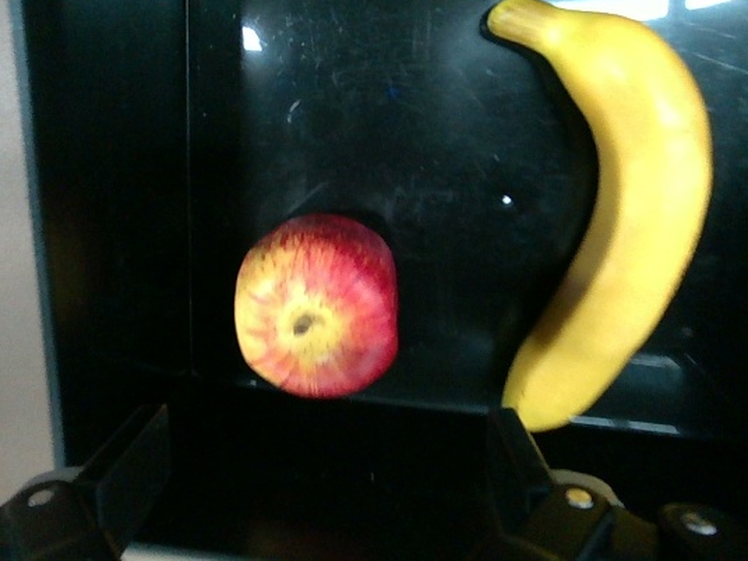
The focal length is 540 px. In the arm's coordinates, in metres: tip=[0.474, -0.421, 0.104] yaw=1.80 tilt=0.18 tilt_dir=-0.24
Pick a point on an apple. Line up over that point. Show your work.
Apple: at (316, 306)
Spot straight below the gripper: (343, 370)
Offset right in the picture ≈ -0.009 m
Offset up in the picture ≈ 0.026 m
Picture right, in the arm's axes = (cos(yaw), sin(yaw)) = (cos(1.80), sin(1.80)) = (-0.227, 0.974)
Picture up, in the arm's axes = (-sin(yaw), cos(yaw)) = (-0.974, -0.227)
Move = offset right × picture right + offset up × picture up = -0.009 × (-0.227, 0.974) + 0.026 × (-0.974, -0.227) = (-0.023, -0.015) m
Goal = tip + move = (0.474, -0.421) + (-0.023, -0.015) = (0.451, -0.436) m
Length of the move = √((-0.023)² + (-0.015)²) = 0.027 m
Lined up already (within 0.02 m)? 0.027 ≥ 0.02, so no
